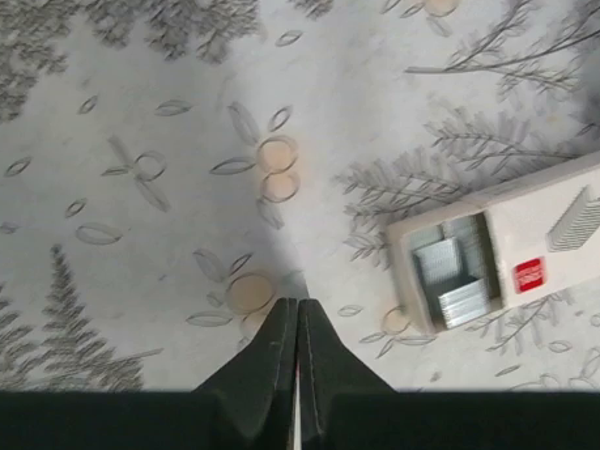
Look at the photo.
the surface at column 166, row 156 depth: 5.4 in
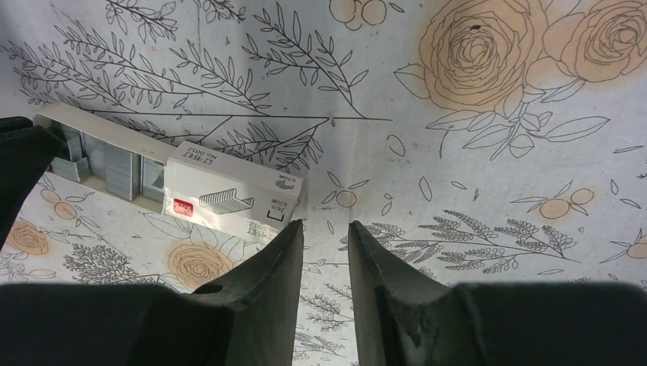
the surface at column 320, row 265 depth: 6.9 in
